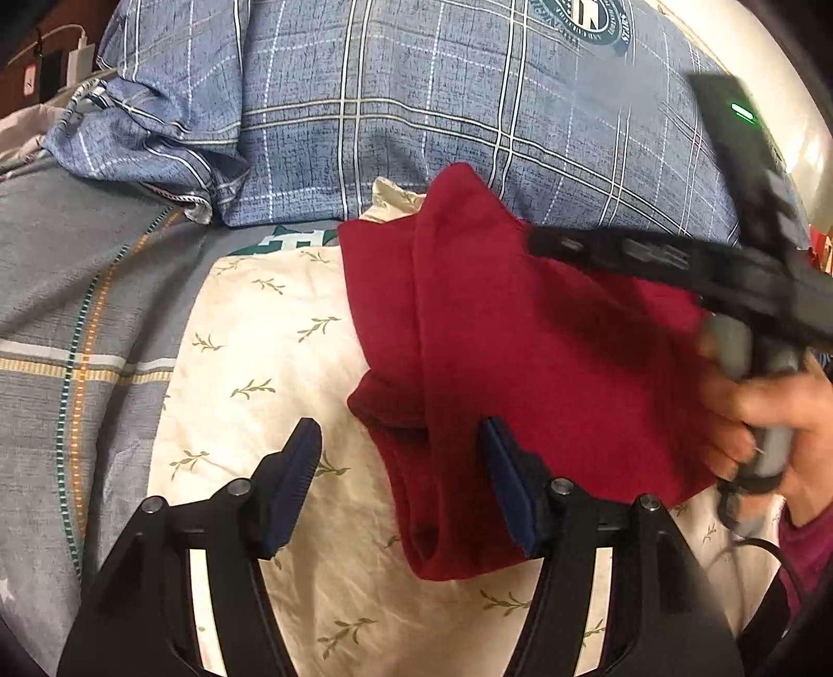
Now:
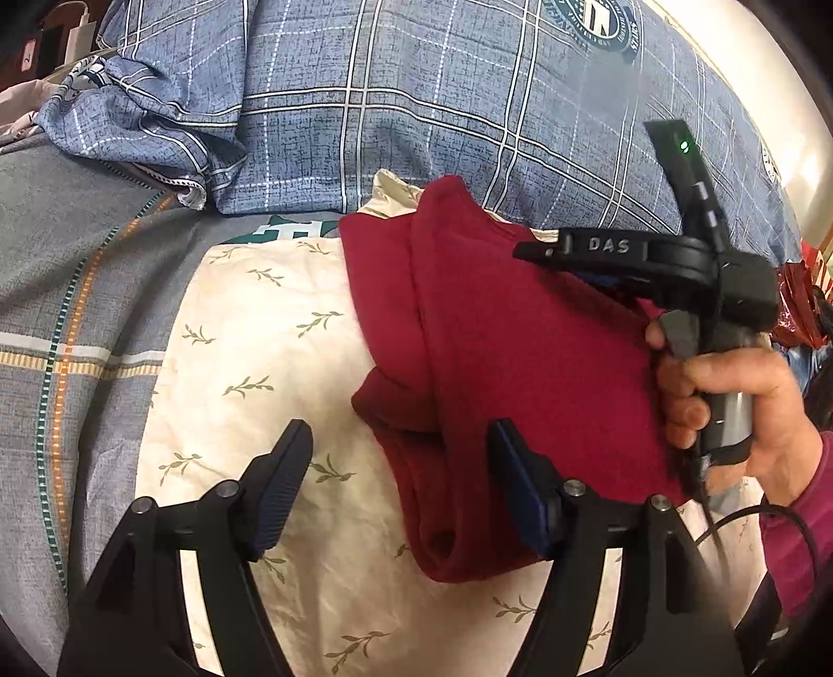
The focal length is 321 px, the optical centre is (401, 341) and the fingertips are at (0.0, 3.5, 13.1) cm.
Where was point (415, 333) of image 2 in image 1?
[409, 335]
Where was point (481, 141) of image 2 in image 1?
[475, 144]
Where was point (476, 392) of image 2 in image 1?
[466, 390]
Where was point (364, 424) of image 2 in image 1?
[358, 422]
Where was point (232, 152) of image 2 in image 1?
[235, 167]
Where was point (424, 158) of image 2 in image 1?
[420, 163]
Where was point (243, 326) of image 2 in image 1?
[247, 333]
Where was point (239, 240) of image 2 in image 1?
[245, 251]
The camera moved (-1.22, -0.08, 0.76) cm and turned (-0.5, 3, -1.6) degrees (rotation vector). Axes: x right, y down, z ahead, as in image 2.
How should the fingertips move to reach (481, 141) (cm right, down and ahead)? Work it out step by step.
Match in image 1: (475, 144)
Lens distortion: large, but it has little effect on this depth
With the camera's turn undone = (475, 144) rotated by (0.5, -3, 1.6) degrees = (463, 144)
Shift in x = 463 − 481 = -18 px
Pixels from centre = 463 − 401 = 62 px
Depth = (focal length × move right − pixels from centre × move ahead) ÷ shift = (321 × (-1.22) − 62 × 0.76) ÷ (-18) = (-391.62 − 47.12) ÷ (-18) = -438.74 ÷ (-18) = 24.4 cm
Right of the camera ≈ 7.3 cm
Down from the camera ≈ -18.1 cm
From the fingertips = (right, down, depth) − fingertips = (7.3, -18.1, 24.4) − (0.0, 3.5, 13.1) = (7.3, -21.6, 11.3) cm
Between the fingers? no
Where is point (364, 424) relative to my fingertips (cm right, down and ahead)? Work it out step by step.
Match in image 1: (358, 422)
Lens distortion: small
With the camera's turn undone = (358, 422) rotated by (0.5, -3, 1.6) degrees = (339, 418)
Shift in x = 339 − 364 = -25 px
Pixels from centre = 339 − 401 = -62 px
Depth = (focal length × move right − pixels from centre × move ahead) ÷ shift = (321 × (-1.22) − (-62) × 0.76) ÷ (-25) = (-391.62 − (-47.12)) ÷ (-25) = -344.5 ÷ (-25) = 13.8 cm
Right of the camera ≈ -1.7 cm
Down from the camera ≈ 3.7 cm
From the fingertips = (right, down, depth) − fingertips = (-1.7, 3.7, 13.8) − (0.0, 3.5, 13.1) = (-1.7, 0.2, 0.7) cm
Between the fingers? maybe
